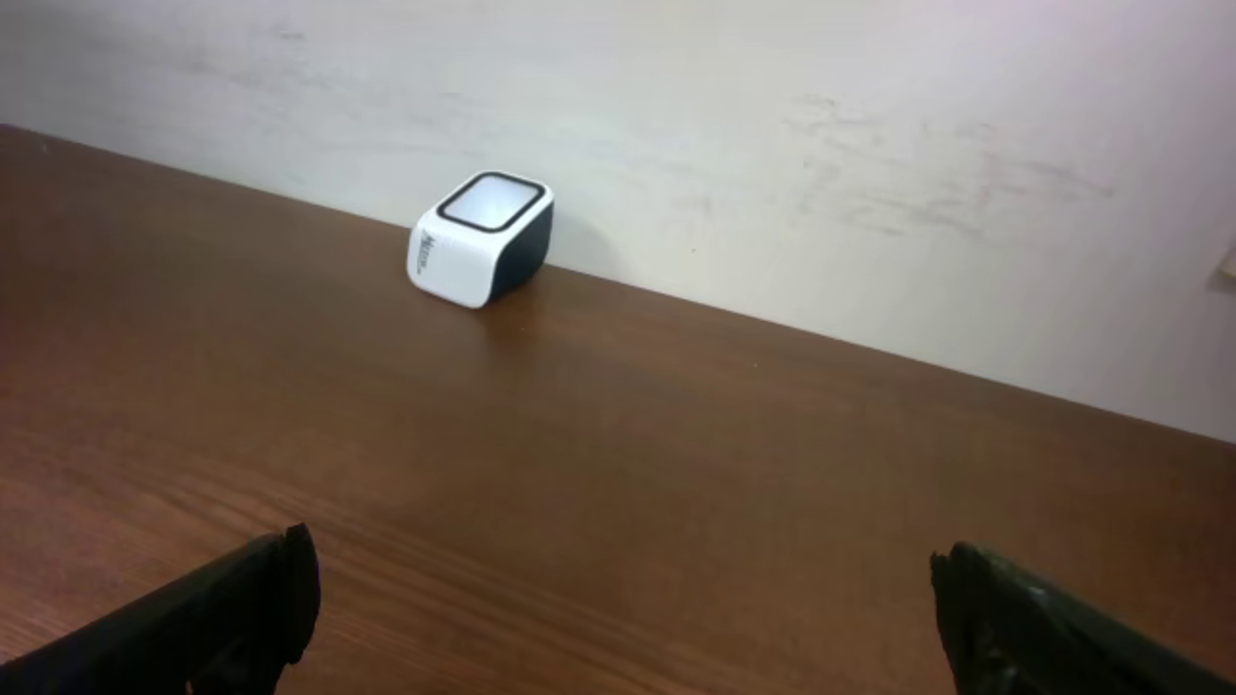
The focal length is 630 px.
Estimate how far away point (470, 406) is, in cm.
42.4
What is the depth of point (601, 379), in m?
0.481
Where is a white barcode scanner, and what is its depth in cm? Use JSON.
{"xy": [477, 248], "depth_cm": 52.5}
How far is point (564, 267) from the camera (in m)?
0.667
